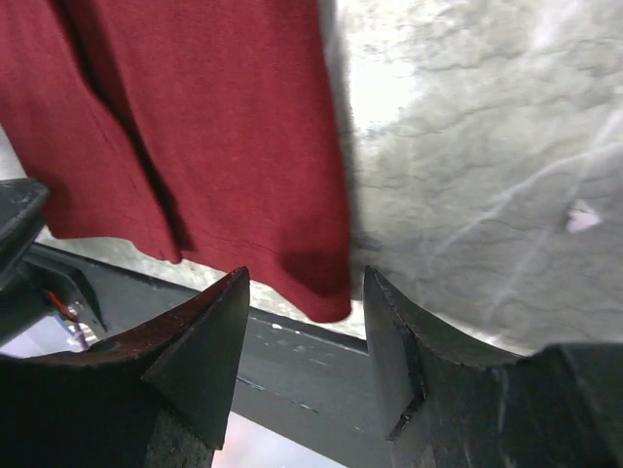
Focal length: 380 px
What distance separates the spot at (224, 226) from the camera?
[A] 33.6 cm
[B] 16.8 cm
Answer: [B]
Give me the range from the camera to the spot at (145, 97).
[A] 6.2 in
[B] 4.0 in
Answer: [A]
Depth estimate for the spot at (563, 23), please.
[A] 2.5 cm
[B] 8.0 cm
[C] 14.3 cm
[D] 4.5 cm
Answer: [B]
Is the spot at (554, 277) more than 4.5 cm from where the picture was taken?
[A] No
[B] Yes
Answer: [B]
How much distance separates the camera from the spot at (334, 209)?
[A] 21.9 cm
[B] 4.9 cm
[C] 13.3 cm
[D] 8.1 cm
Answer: [C]
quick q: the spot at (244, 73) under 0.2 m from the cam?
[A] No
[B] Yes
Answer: [B]
